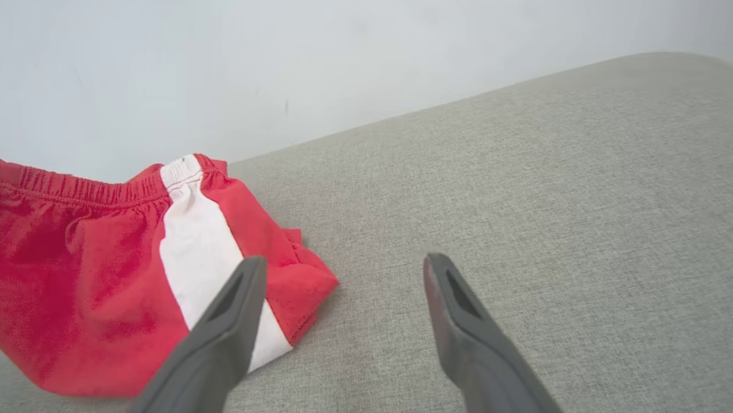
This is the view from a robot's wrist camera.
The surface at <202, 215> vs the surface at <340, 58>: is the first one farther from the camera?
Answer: no
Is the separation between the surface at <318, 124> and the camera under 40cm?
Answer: no
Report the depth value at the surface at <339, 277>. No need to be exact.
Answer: 24cm
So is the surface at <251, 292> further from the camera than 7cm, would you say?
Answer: yes
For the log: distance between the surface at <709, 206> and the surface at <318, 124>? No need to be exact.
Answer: 49cm
